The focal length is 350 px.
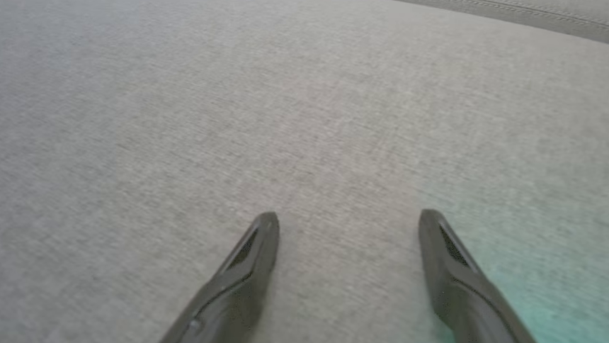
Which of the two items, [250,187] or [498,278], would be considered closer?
[498,278]

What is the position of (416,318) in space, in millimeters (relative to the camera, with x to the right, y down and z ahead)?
(28, 37, 82)

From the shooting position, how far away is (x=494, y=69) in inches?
6.76

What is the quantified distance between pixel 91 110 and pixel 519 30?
0.252 m

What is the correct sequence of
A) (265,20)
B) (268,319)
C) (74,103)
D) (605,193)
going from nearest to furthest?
(268,319) < (605,193) < (74,103) < (265,20)

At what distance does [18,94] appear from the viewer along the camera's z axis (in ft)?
0.576

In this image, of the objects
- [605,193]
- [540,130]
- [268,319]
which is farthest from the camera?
[540,130]

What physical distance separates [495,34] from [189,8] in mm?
201

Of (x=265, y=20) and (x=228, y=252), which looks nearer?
(x=228, y=252)

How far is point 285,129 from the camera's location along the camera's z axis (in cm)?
14.0

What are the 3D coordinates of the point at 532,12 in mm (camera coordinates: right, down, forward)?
(269, -189, 392)

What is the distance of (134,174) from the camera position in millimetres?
128

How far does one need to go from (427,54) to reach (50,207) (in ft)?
0.589

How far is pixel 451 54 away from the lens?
0.185 m

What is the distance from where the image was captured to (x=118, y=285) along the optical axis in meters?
0.098

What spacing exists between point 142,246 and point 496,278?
3.98 inches

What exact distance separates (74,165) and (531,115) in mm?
181

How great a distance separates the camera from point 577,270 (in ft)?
0.287

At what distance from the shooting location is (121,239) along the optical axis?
0.109 metres

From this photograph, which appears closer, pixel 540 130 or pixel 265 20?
pixel 540 130

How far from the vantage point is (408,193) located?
0.112 metres

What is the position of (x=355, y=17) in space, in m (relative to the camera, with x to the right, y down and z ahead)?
(0.033, -0.100, 0.231)

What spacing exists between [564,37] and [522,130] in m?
0.135
